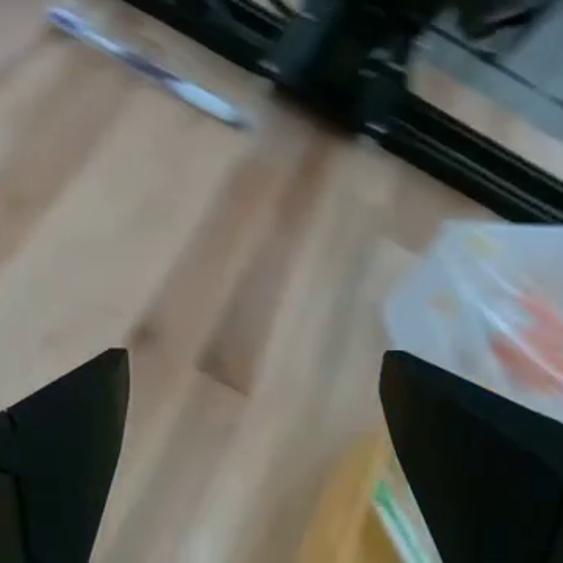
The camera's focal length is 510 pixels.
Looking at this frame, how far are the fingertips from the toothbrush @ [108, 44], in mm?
Roughly 397 mm.
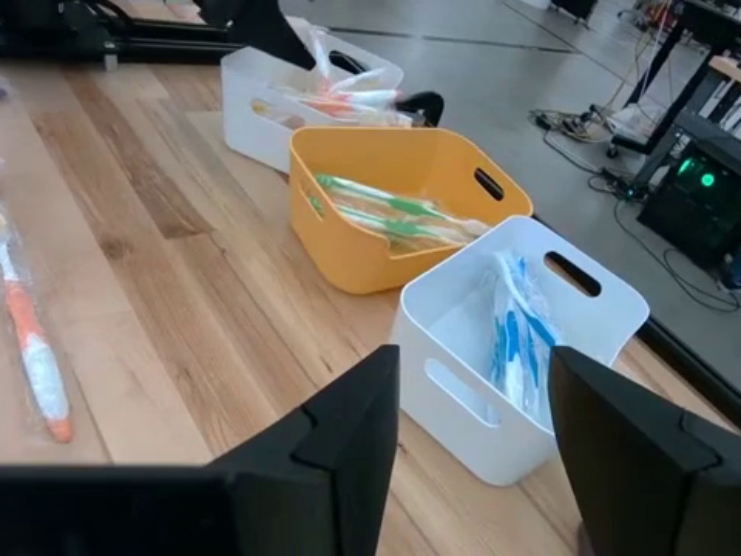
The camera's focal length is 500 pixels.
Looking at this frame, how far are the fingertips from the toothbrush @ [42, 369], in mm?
Roughly 288 mm.
